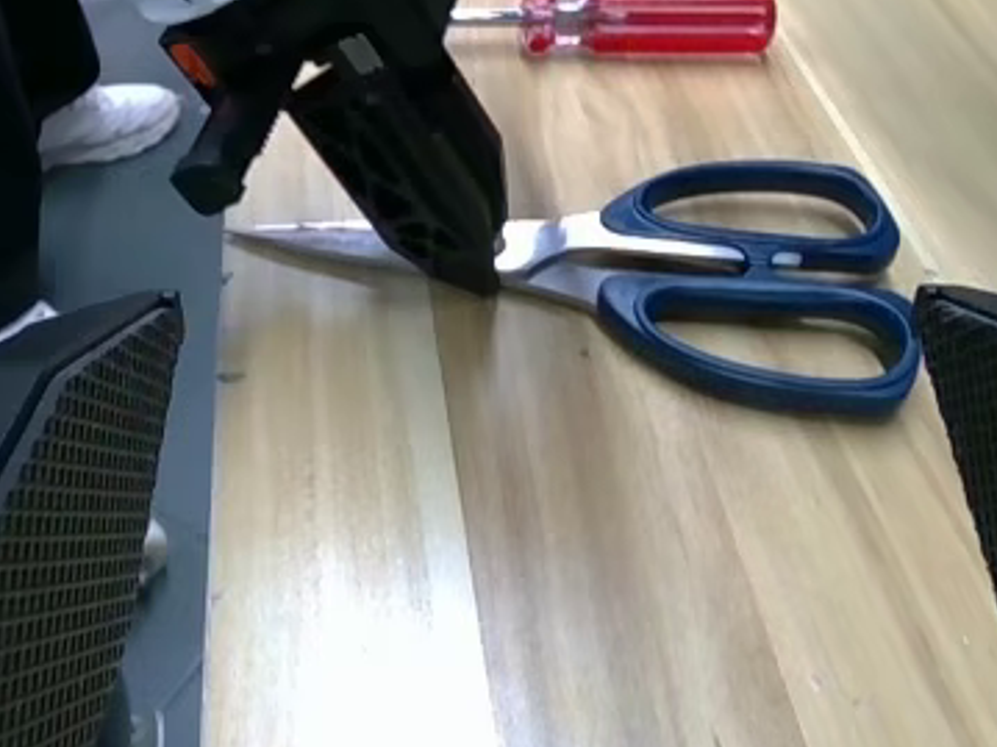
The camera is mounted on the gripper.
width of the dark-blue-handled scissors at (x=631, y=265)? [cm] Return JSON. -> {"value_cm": 9.6}
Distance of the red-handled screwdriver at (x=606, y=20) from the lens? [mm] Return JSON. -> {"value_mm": 364}
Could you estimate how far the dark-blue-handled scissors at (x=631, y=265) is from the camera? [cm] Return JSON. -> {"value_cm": 29.1}
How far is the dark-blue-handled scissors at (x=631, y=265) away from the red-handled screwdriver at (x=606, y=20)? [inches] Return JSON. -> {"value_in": 4.2}
